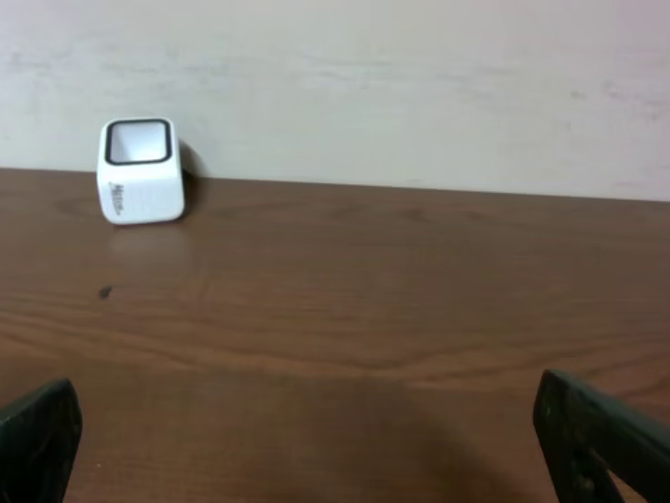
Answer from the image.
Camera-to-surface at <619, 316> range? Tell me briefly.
Looks like 0.402 m.
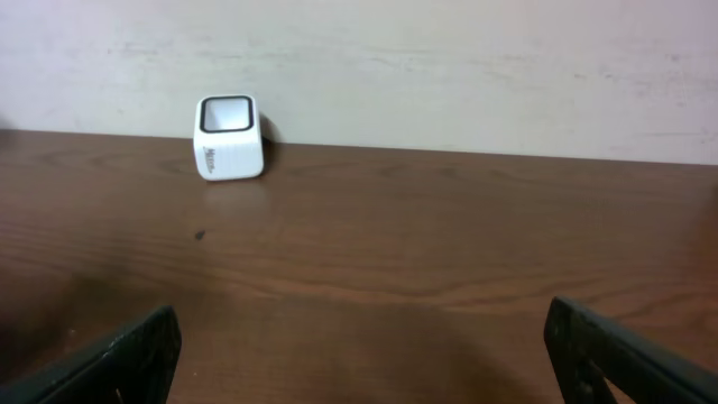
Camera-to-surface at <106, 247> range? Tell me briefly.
Looks like 0.372 m.
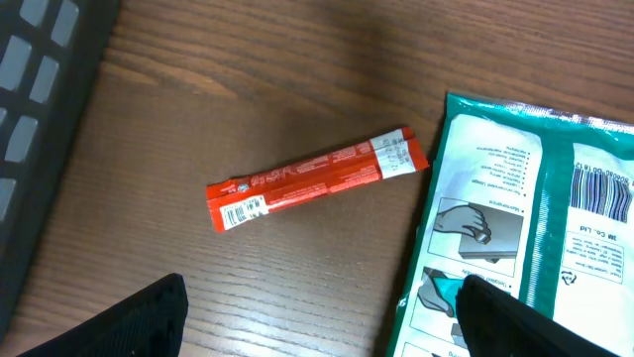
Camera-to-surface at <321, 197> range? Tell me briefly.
Looks like 0.235 m.
